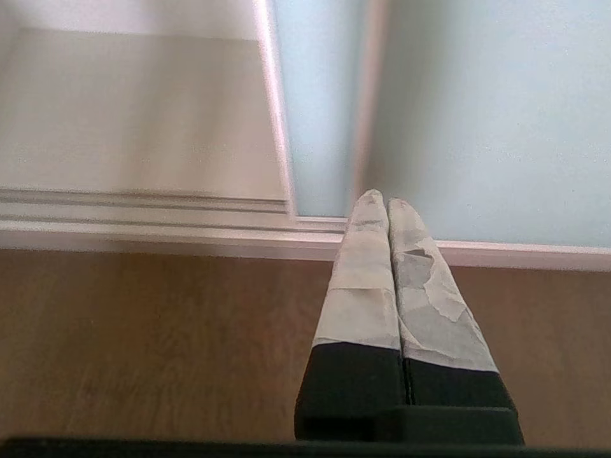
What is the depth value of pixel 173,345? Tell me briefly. The z-distance from the camera to pixel 173,345 is 83.1 centimetres.
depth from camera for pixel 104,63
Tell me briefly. The camera sees pixel 104,63 at a depth of 110.2 centimetres.
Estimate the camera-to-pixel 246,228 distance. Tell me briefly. The range from the camera to pixel 246,228 is 87.0 centimetres.
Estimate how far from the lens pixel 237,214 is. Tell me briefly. The range from the camera to pixel 237,214 is 88.5 centimetres.
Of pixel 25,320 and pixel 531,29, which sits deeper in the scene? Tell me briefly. Between pixel 25,320 and pixel 531,29, the greater distance from the camera belongs to pixel 25,320.
